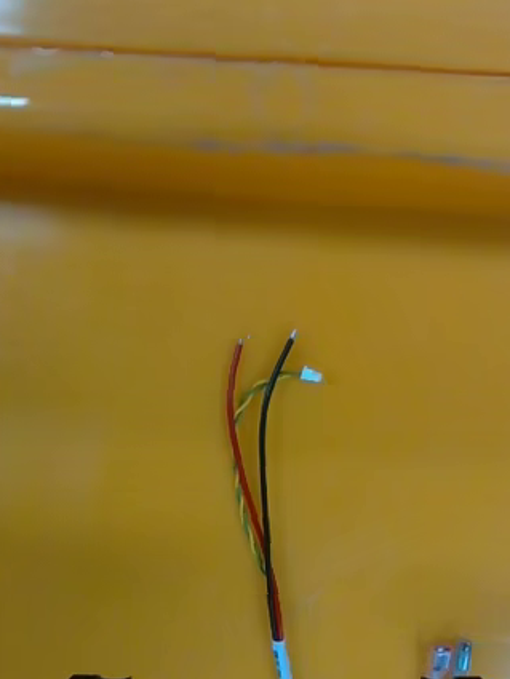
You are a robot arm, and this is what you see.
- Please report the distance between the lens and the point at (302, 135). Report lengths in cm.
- 12.6 centimetres
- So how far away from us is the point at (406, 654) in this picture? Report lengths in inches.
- 8.0 inches
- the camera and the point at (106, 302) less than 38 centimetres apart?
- Yes
